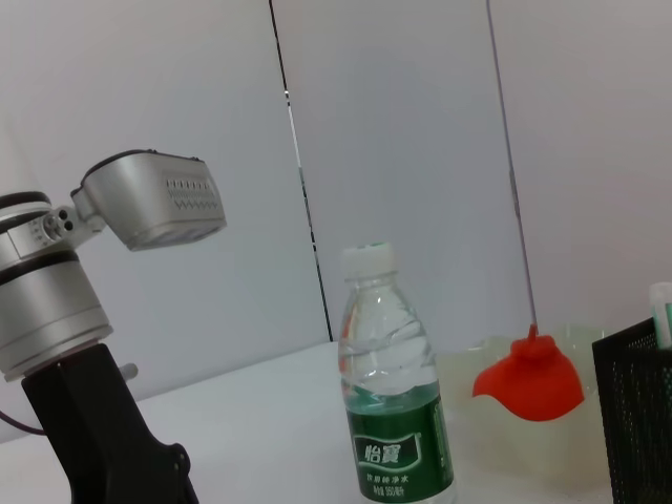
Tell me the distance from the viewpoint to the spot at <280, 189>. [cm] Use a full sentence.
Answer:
The distance from the camera to the spot at <280, 189> is 96.0 centimeters.
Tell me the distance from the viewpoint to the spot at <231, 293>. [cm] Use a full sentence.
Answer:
The distance from the camera to the spot at <231, 293> is 92.0 centimeters.
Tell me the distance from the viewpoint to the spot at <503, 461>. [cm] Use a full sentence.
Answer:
The distance from the camera to the spot at <503, 461> is 47.0 centimeters.
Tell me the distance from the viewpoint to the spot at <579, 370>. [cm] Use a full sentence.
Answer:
The distance from the camera to the spot at <579, 370> is 56.2 centimeters.
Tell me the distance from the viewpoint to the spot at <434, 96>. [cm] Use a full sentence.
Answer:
The distance from the camera to the spot at <434, 96> is 72.7 centimeters.
